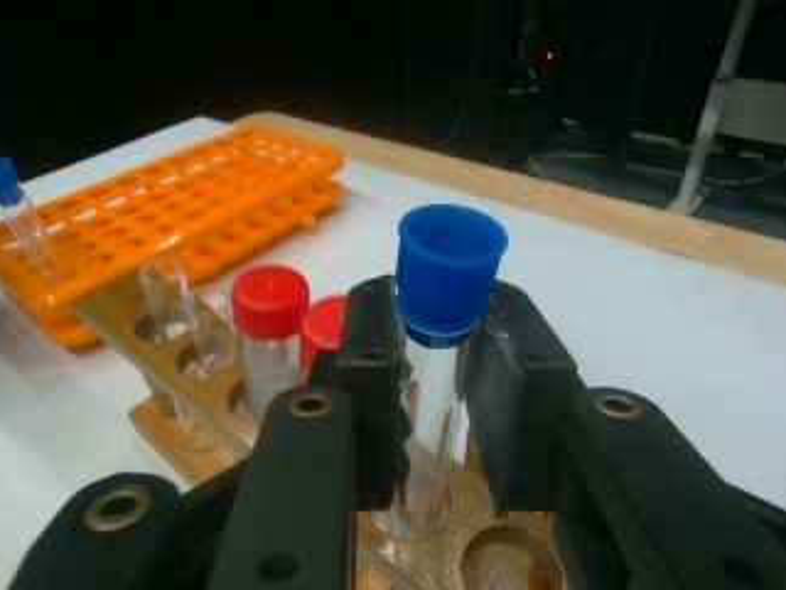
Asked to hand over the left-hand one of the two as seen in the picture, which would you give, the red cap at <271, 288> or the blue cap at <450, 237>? the red cap
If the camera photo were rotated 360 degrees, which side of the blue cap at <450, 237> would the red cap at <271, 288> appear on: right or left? left
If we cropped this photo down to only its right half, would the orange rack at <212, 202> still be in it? no
